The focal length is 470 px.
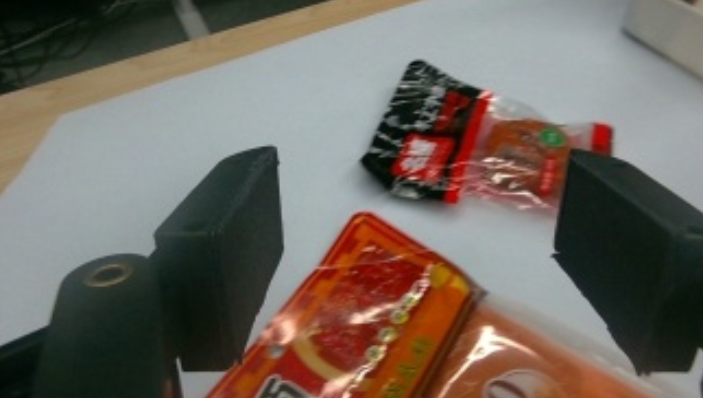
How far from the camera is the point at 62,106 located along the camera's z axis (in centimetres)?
38.5

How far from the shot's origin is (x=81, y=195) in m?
0.310

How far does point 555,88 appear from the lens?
367 millimetres

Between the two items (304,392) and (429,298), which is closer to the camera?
(304,392)

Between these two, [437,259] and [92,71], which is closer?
[437,259]

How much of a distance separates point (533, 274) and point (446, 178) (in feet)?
0.256

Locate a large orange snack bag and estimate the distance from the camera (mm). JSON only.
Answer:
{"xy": [409, 377], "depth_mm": 217}

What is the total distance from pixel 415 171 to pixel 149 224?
16.6 centimetres

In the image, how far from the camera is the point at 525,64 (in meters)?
0.388

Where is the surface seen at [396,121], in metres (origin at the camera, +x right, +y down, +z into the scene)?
(0.032, -0.054, 0.330)

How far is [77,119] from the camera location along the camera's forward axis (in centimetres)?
35.8

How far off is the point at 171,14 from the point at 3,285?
5.423ft

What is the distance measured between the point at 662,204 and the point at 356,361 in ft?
0.583

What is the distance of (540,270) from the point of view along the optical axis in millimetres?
264

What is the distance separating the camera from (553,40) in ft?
1.343

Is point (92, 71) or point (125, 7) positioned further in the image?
point (125, 7)

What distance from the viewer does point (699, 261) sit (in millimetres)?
68

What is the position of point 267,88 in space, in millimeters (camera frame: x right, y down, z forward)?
(-64, -86, 375)
